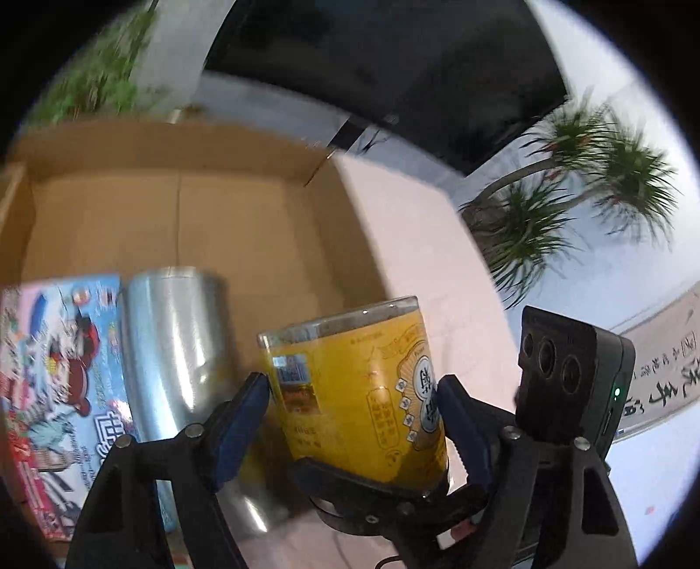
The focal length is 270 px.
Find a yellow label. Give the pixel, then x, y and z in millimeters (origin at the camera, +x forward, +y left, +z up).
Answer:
[350,394], at (92, -1, -35)

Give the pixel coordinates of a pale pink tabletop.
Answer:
(416, 245)

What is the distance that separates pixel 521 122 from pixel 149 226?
44.18 inches

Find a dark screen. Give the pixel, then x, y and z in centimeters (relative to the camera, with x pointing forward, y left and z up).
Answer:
(394, 66), at (47.3, -11.1, 56.1)

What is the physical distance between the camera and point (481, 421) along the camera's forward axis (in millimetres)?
74

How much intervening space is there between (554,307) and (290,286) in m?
1.611

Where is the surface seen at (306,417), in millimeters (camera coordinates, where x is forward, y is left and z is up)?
(97, 16, -47)

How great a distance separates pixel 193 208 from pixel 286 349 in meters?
0.213

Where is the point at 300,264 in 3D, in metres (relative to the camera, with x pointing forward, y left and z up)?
(0.281, 0.051, 0.034)

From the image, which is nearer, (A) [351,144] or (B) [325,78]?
(B) [325,78]

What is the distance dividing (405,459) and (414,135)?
856 millimetres

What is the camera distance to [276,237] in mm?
274

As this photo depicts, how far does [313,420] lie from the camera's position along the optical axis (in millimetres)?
96

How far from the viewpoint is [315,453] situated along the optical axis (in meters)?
0.096

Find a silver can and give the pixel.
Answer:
[175, 350]

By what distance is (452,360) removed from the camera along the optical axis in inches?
15.47

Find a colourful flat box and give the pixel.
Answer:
[57,385]

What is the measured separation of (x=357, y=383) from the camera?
0.092m

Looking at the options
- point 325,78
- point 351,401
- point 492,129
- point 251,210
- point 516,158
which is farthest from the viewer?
point 516,158

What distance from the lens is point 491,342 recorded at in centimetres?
49.6

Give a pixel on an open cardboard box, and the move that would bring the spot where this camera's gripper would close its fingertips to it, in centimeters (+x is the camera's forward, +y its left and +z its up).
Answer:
[184,210], offset (8.9, 16.1, 11.8)

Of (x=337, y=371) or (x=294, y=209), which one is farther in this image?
(x=294, y=209)

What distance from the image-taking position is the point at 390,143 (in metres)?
0.873
